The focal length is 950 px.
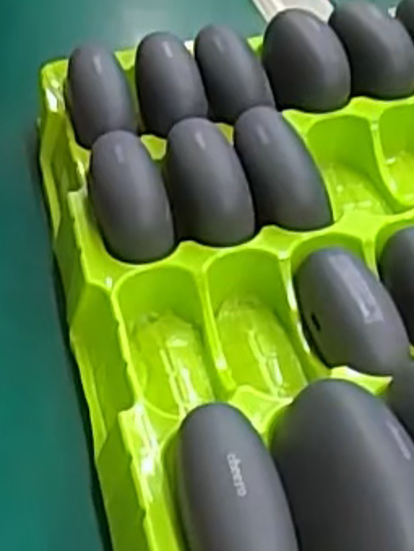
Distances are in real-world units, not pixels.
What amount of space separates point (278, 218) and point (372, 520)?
0.439 feet

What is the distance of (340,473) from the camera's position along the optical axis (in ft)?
0.85

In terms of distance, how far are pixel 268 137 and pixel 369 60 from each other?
0.355 ft

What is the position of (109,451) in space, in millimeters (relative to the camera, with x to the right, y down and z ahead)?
(-29, 53, 281)

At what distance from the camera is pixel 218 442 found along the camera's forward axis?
0.823ft

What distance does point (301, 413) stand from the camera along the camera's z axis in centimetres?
27.3

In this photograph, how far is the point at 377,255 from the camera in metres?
0.35

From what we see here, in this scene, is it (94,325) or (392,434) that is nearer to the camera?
(392,434)

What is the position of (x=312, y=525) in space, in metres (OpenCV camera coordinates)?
(0.029, 0.068, 0.259)

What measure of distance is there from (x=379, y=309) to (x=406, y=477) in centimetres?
7.6

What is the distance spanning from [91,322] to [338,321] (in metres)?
0.08

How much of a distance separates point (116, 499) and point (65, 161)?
185 millimetres

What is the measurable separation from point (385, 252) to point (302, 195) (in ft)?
0.12

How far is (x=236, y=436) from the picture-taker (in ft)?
0.82

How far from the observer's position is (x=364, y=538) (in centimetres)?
24.8

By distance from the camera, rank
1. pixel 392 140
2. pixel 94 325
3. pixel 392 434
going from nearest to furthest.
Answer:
pixel 392 434, pixel 94 325, pixel 392 140

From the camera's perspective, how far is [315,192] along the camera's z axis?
0.35 metres

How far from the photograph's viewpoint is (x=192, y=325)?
1.128ft

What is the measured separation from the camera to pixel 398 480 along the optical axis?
0.806ft

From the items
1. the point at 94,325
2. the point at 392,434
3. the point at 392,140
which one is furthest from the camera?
the point at 392,140

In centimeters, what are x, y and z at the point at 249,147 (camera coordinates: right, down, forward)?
(1.6, -4.8, 36.2)
